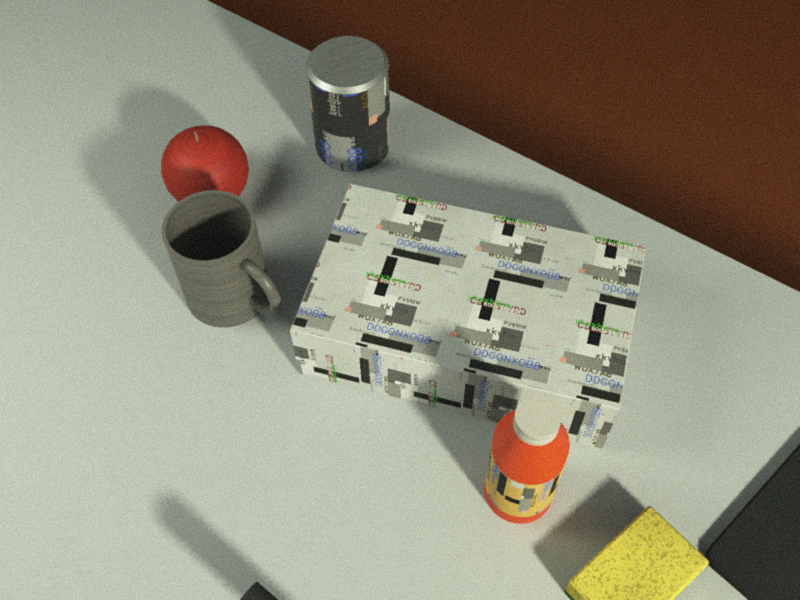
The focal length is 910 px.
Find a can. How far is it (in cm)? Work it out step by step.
Location: (350, 103)
Opposite edges: (346, 36), (350, 171)
Apparent size = sqrt((350 - 346)^2 + (171 - 36)^2) = 135 px
Physical size ≈ 12.4 cm
Depth = focal length * physical size / apparent size = 910 * 12.4 / 135 = 83.6 cm
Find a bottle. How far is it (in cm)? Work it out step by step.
Location: (526, 460)
Opposite edges: (491, 446), (561, 471)
Apparent size = sqrt((561 - 491)^2 + (471 - 446)^2) = 74 px
Physical size ≈ 5.0 cm
Depth = focal length * physical size / apparent size = 910 * 5.0 / 74 = 61.5 cm
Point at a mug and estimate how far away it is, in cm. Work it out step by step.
Location: (227, 277)
Opposite edges: (197, 193), (239, 324)
Apparent size = sqrt((239 - 197)^2 + (324 - 193)^2) = 138 px
Physical size ≈ 11.6 cm
Depth = focal length * physical size / apparent size = 910 * 11.6 / 138 = 76.5 cm
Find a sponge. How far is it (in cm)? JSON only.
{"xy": [640, 564], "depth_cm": 64.0}
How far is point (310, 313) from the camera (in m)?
0.71
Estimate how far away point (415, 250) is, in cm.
74.1
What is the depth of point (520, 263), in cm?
73.3
